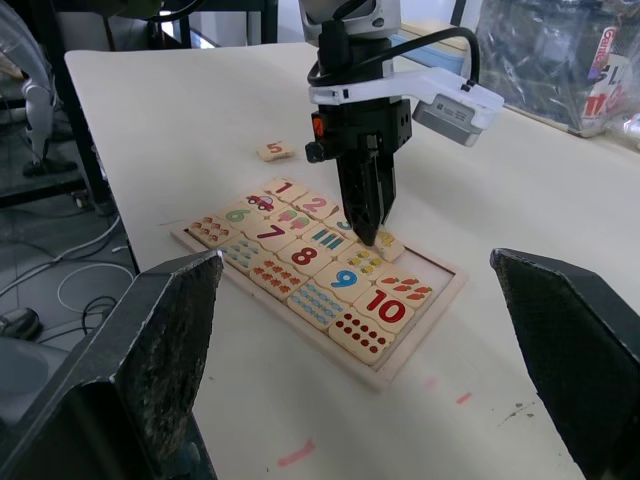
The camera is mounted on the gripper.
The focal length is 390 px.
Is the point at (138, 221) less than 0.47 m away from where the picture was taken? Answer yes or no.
yes
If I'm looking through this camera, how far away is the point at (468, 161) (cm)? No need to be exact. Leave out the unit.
45
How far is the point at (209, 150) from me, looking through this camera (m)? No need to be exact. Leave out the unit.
0.42
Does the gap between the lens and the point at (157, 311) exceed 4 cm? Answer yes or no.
yes
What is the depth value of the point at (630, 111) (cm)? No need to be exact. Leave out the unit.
52
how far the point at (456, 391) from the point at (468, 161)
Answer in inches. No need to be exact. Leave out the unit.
12
